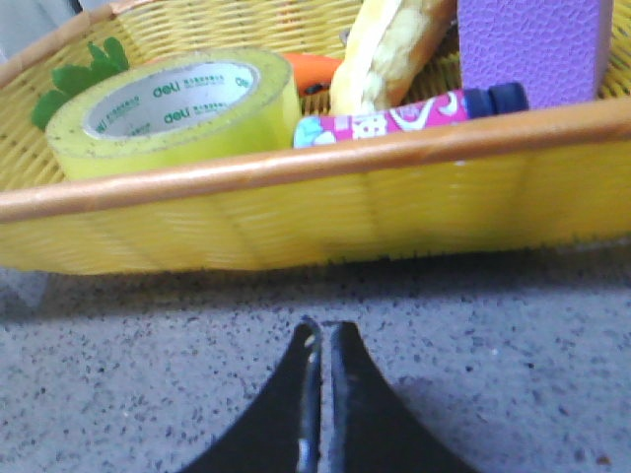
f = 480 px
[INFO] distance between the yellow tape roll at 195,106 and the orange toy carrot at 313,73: 7.2 cm
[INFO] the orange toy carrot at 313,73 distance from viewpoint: 28.7 cm
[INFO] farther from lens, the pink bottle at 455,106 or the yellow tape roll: The yellow tape roll
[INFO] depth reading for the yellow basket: 12.6 cm
